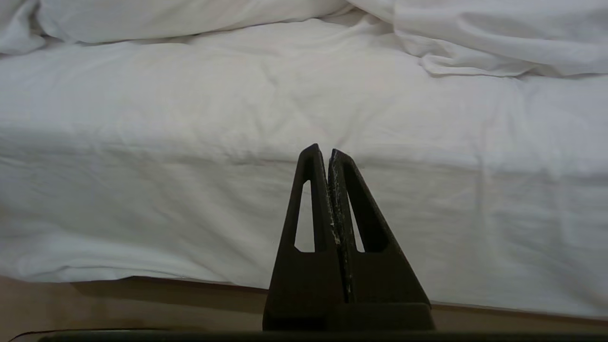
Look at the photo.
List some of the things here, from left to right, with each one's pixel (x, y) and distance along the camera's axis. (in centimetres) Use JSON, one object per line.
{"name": "white bed sheet", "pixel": [175, 157], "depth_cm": 34.2}
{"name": "white pillow", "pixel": [490, 37], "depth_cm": 33.4}

